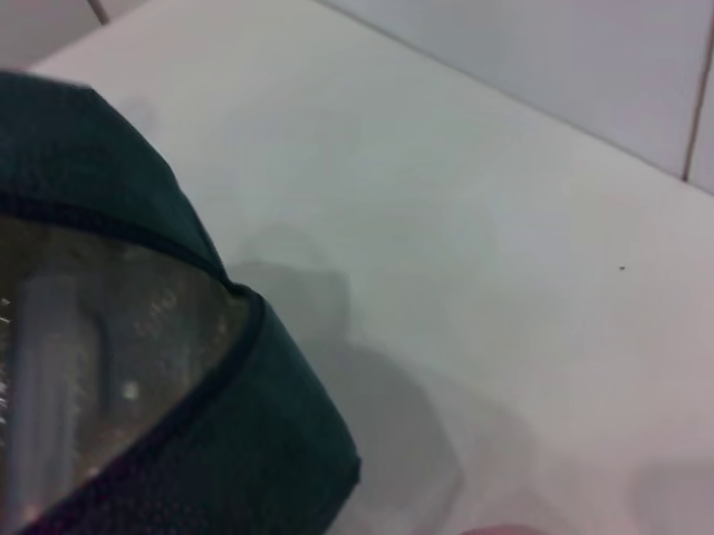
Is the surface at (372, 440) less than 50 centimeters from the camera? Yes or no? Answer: Yes.
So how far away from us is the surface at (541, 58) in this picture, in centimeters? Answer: 37.6 centimeters.
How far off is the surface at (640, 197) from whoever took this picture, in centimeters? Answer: 36.8 centimeters.
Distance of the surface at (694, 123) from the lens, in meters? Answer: 0.329 meters.
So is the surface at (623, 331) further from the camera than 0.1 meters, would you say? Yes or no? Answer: Yes.
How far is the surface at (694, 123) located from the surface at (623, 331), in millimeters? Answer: 107 millimeters.
